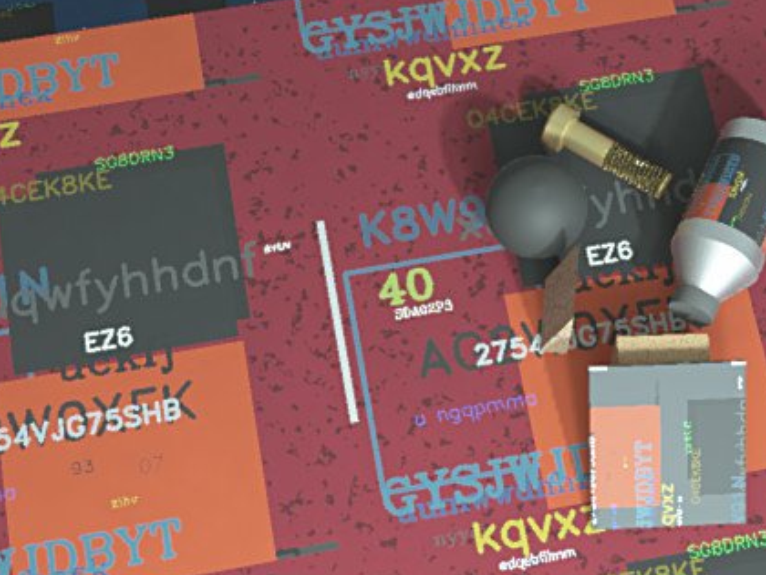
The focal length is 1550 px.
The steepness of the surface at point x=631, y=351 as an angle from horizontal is 0°.
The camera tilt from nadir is 21°.
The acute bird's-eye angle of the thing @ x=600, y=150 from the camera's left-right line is 33°.
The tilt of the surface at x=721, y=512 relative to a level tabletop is 30°.
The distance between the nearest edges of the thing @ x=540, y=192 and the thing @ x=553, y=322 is 8 mm.
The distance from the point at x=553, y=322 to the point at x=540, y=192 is 83 mm.
